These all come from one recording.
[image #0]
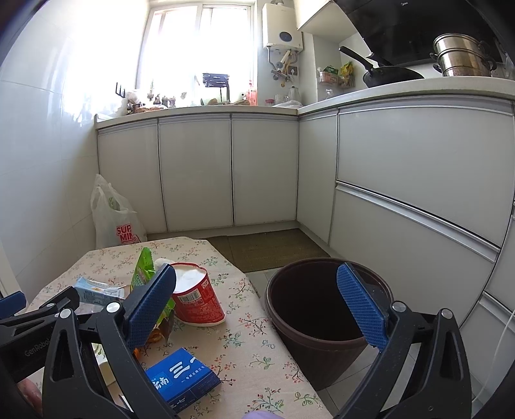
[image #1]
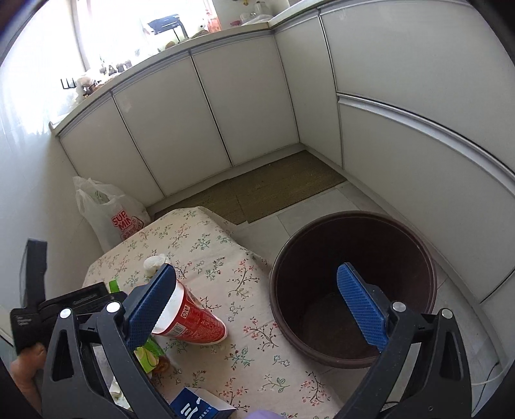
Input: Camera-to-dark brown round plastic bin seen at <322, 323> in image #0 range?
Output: 484 millimetres
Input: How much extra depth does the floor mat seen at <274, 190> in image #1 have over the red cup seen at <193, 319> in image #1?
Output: 712 millimetres
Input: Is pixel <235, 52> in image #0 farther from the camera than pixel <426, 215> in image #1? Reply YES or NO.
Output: YES
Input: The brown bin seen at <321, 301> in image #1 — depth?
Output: 452 millimetres
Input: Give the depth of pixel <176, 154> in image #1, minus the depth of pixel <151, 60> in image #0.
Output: -327 millimetres
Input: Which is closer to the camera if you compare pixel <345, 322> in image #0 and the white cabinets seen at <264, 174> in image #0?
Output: Pixel <345, 322> in image #0
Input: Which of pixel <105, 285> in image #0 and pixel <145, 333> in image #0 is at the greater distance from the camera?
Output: Pixel <105, 285> in image #0
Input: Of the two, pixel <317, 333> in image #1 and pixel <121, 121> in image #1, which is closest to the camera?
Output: Pixel <317, 333> in image #1
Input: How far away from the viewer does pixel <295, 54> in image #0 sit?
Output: 1361 millimetres
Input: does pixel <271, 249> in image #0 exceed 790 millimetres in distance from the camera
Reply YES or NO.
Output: YES
